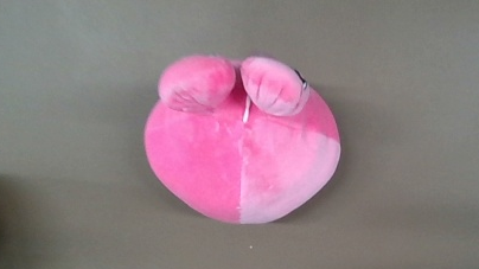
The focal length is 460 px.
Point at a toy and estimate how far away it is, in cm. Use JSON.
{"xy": [244, 142], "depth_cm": 37.5}
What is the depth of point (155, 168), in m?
0.44
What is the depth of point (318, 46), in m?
0.50
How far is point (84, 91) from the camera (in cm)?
50.6
